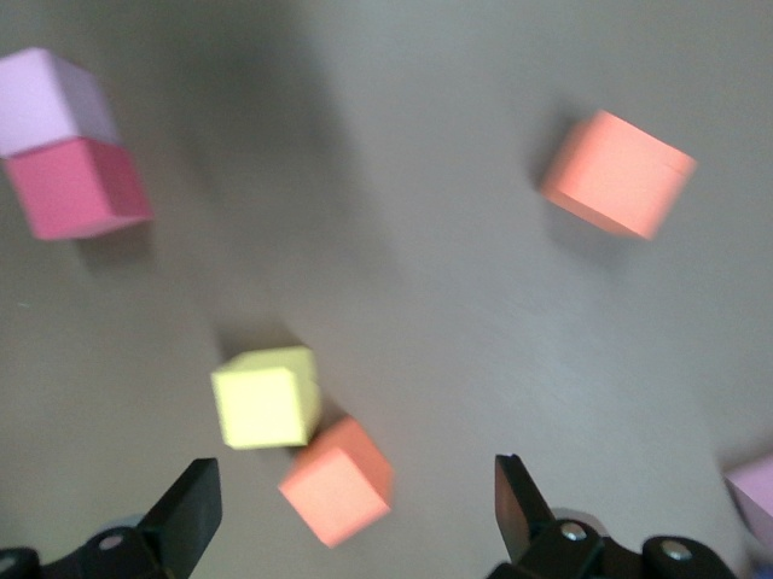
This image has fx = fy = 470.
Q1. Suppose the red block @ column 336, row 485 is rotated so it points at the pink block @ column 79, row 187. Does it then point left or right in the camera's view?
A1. left

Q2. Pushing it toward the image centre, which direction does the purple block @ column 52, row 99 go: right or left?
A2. right

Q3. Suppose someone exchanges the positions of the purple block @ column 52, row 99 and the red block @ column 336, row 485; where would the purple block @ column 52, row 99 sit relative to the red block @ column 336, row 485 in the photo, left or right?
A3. right

